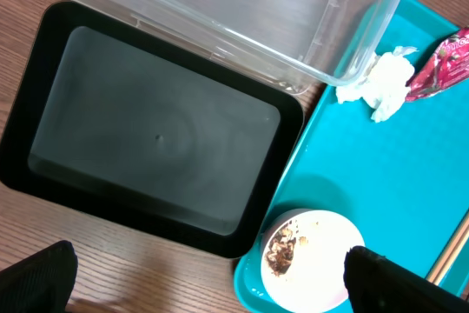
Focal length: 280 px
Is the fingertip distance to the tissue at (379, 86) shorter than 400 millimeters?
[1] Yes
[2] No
1
